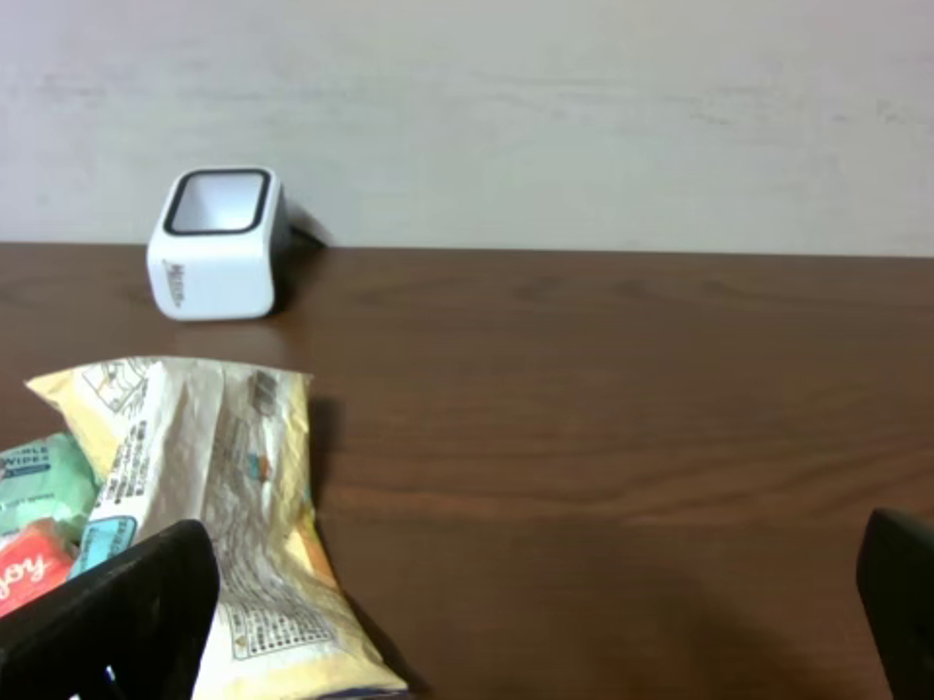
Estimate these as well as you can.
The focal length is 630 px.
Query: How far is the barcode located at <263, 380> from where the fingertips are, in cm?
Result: 26.6 cm.
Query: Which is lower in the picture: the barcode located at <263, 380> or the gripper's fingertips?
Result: The gripper's fingertips.
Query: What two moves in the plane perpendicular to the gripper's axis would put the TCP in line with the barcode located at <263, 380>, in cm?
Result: Left 13.7 cm, then down 7.9 cm.
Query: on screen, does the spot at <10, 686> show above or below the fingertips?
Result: Below.
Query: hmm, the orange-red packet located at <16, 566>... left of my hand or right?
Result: Left.
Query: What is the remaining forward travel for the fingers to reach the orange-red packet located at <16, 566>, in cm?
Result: 10.7 cm.
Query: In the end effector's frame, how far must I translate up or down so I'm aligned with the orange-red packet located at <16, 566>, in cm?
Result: Down 10.2 cm.
